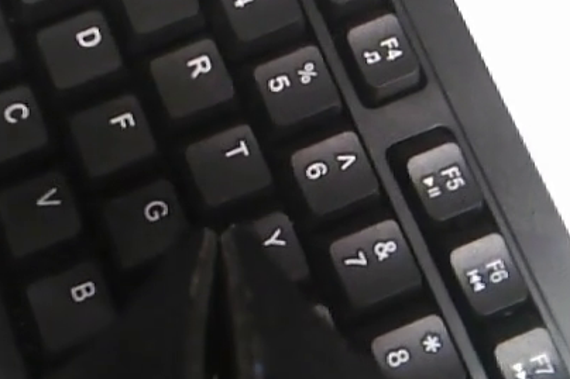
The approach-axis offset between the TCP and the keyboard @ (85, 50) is 3.2 cm.
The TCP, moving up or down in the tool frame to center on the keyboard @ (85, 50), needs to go 3.9 cm up.
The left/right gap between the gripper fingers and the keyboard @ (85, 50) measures 2.5 cm left.
